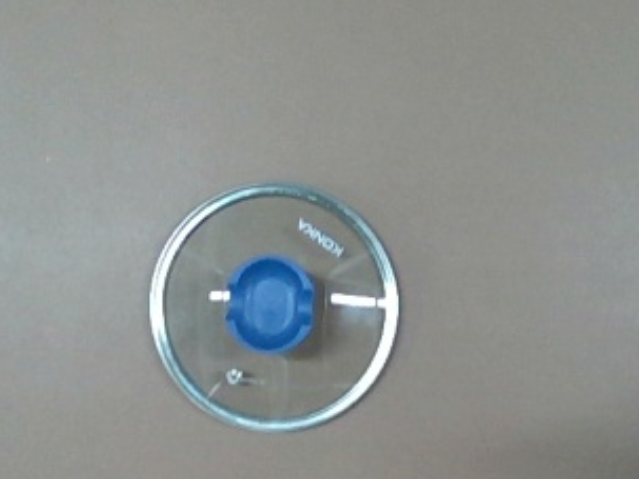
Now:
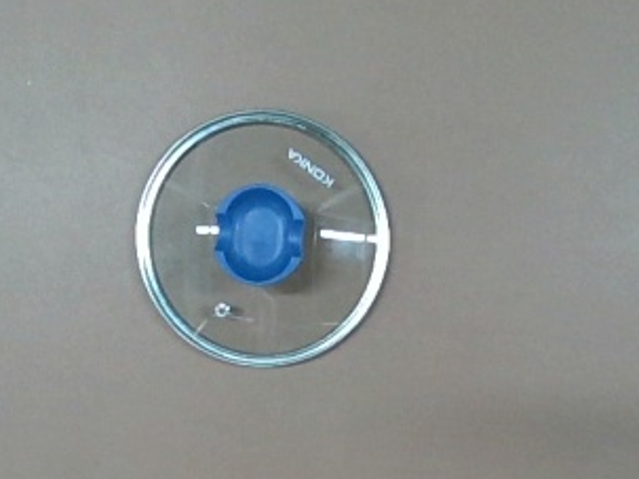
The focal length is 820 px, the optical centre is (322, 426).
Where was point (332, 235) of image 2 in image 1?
[342, 300]
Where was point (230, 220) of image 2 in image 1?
[242, 290]
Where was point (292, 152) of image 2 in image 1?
[302, 223]
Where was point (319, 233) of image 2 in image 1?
[330, 298]
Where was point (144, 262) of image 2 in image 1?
[158, 329]
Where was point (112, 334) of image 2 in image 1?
[127, 399]
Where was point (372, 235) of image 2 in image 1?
[381, 299]
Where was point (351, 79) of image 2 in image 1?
[359, 150]
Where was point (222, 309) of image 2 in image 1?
[234, 375]
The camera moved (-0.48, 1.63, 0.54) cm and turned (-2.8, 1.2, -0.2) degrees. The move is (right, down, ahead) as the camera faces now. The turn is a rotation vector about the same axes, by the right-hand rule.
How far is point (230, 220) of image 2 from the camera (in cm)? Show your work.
Same point in image 1: (242, 290)
Lens distortion: small
With the camera's turn undone = (242, 290) rotated by (2.8, -1.2, 0.2) degrees = (224, 248)
Parallax in y = 248 - 220 = 28 px
Pixels from centre = 248 - 426 = -178 px
Depth = (focal length × move down - pixels from centre × move ahead) / parallax = (820 × 1.63 - (-178) × 0.54) / 28 = (1336.6 - (-96.12)) / 28 = 1432.72 / 28 = 51.2 cm
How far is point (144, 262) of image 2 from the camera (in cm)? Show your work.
Same point in image 1: (158, 329)
Lens distortion: small
With the camera's turn undone = (158, 329) rotated by (2.8, -1.2, 0.2) degrees = (139, 287)
Parallax in y = 287 - 262 = 25 px
Pixels from centre = 287 - 426 = -139 px
Depth = (focal length × move down - pixels from centre × move ahead) / parallax = (820 × 1.63 - (-139) × 0.54) / 25 = (1336.6 - (-75.06)) / 25 = 1411.66 / 25 = 56.5 cm
